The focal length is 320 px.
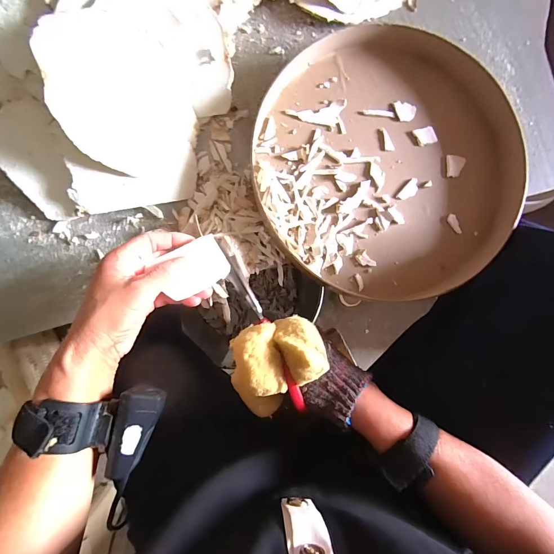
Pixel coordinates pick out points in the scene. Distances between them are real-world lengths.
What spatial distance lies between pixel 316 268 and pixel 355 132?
6.77 inches

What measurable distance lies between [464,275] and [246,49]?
37.0 centimetres

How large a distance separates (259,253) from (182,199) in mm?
109

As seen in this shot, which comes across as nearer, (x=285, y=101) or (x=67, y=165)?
(x=67, y=165)

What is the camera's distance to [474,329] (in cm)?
37.7

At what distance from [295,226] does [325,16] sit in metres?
0.256

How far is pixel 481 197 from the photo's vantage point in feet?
1.290

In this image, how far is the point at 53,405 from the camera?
239 millimetres

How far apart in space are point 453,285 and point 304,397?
209 millimetres

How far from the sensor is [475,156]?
398mm

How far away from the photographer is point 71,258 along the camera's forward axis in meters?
0.367

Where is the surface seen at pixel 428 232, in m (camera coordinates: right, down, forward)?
(0.182, -0.054, 0.391)

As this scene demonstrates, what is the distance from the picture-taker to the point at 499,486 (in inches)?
10.19

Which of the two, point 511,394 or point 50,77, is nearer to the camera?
point 50,77

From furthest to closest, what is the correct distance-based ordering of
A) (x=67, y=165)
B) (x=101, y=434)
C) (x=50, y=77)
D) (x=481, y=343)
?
(x=481, y=343), (x=67, y=165), (x=50, y=77), (x=101, y=434)

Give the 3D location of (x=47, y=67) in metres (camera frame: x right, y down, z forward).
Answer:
(-0.203, -0.185, 0.286)

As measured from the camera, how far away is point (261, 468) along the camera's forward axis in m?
0.296

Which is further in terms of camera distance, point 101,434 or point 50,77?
point 50,77

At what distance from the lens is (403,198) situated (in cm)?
38.7

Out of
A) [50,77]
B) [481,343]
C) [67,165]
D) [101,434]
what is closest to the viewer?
[101,434]

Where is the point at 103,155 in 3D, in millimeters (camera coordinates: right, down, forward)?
(-173, -121, 323)

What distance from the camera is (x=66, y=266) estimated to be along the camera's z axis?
1.206ft

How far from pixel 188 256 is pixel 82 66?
19.4cm
